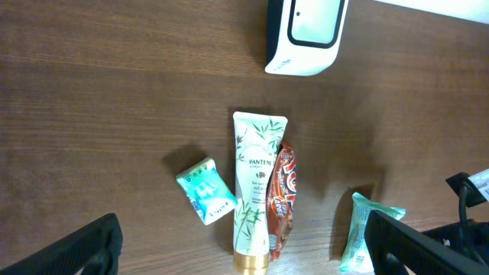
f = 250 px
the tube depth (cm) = 34.0
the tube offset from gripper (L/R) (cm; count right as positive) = 1.8
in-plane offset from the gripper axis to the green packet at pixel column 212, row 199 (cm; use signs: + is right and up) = (-4.0, -13.4)
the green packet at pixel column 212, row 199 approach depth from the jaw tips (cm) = 17.4
